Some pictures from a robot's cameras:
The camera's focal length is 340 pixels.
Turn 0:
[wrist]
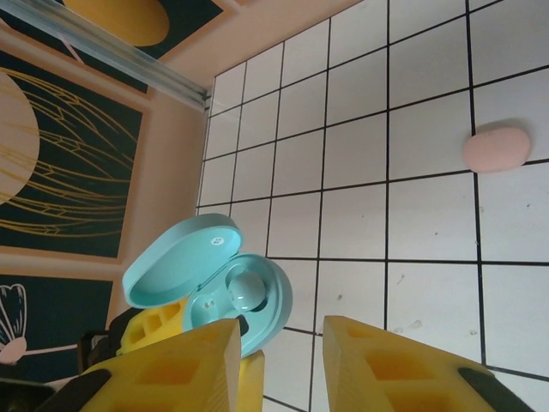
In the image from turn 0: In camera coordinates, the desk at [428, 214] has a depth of three hundred eighty-nine millimetres.
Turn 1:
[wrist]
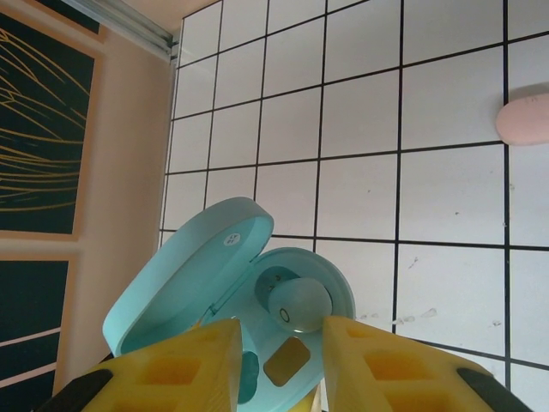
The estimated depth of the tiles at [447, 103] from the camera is three hundred fifty-four millimetres.
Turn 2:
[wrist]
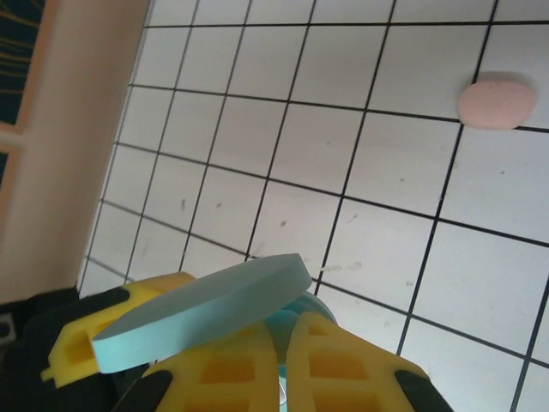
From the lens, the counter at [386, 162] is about three hundred sixty-four millimetres away.
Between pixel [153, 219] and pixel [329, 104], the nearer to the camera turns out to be pixel [329, 104].
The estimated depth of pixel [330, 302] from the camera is three hundred seventy-seven millimetres.
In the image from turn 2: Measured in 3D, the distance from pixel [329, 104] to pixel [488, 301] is two hundred sixty-three millimetres.
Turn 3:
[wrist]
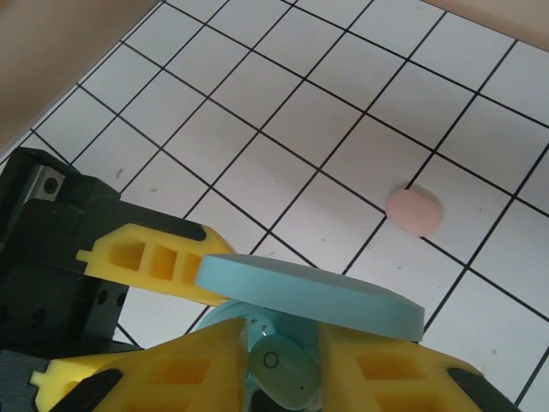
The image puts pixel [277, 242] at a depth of four hundred six millimetres.
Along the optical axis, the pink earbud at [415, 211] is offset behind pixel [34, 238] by two hundred sixty-four millimetres.
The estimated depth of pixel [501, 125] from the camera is four hundred eight millimetres.
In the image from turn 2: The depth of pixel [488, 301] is three hundred ten millimetres.
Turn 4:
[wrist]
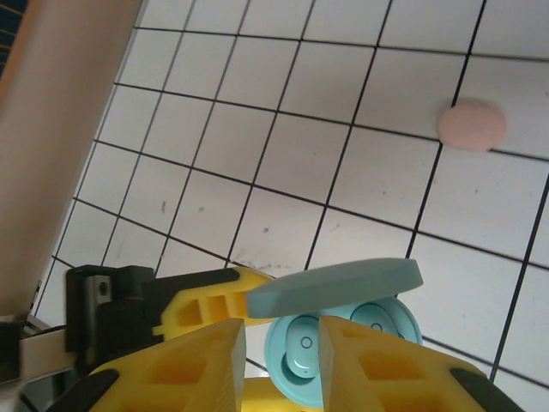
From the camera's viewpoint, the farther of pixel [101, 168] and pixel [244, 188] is pixel [101, 168].
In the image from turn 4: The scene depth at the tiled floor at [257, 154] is four hundred thirty-seven millimetres.
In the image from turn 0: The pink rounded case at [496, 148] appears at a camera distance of three hundred thirty-eight millimetres.
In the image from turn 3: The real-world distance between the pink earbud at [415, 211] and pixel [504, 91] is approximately two hundred eight millimetres.
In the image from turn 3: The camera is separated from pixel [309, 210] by four hundred twelve millimetres.
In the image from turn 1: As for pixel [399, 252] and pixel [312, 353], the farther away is pixel [399, 252].
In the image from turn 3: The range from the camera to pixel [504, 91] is four hundred twenty-one millimetres.
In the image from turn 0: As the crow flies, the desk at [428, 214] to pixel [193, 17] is five hundred fifteen millimetres.
